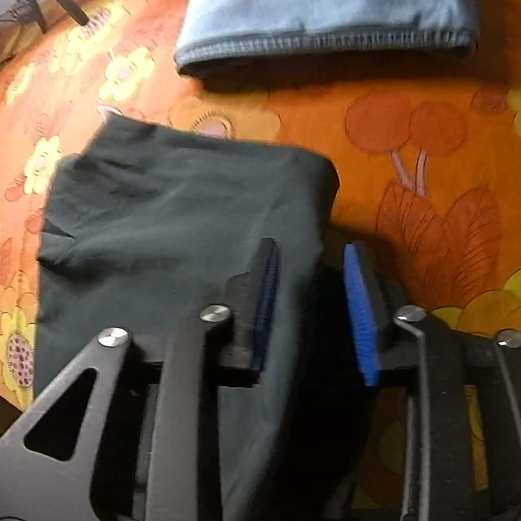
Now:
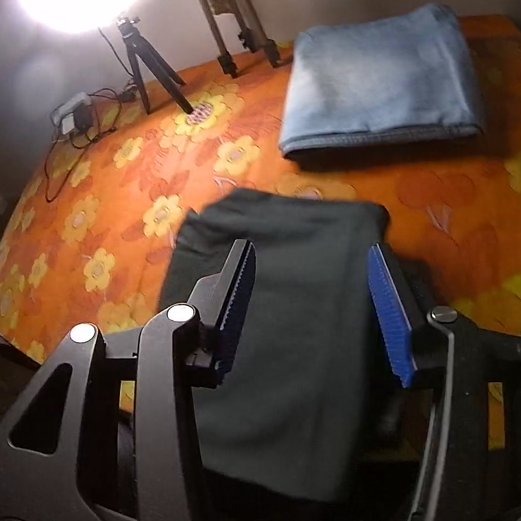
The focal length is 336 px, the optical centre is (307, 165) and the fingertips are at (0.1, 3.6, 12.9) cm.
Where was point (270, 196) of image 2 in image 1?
[158, 130]
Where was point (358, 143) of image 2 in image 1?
[286, 50]
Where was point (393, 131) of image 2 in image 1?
[340, 32]
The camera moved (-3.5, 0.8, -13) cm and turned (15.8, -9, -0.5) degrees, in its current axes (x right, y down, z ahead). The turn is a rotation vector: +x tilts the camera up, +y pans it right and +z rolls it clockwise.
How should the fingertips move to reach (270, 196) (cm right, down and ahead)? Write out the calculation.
Match in image 1: (158, 130)
Lens distortion: too large to triangulate
Depth ≈ 36.5 cm
Right of the camera = (x - centre x) * depth / focal length = (270 - 307) * 36.5 / 336 = -4.0 cm
Down from the camera = (y - centre y) * depth / focal length = (196 - 165) * 36.5 / 336 = 3.4 cm
From the fingertips = (right, down, depth) - fingertips = (-4.0, 3.4, 36.5) - (0.1, 3.6, 12.9) = (-4.1, -0.2, 23.6) cm
Between the fingers? no
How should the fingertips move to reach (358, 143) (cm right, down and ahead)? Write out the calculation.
Match in image 1: (286, 50)
Lens distortion: too large to triangulate
Depth ≈ 37.8 cm
Right of the camera = (x - centre x) * depth / focal length = (358 - 307) * 37.8 / 336 = 5.7 cm
Down from the camera = (y - centre y) * depth / focal length = (143 - 165) * 37.8 / 336 = -2.5 cm
From the fingertips = (right, down, depth) - fingertips = (5.7, -2.5, 37.8) - (0.1, 3.6, 12.9) = (5.6, -6.1, 24.9) cm
Between the fingers? no
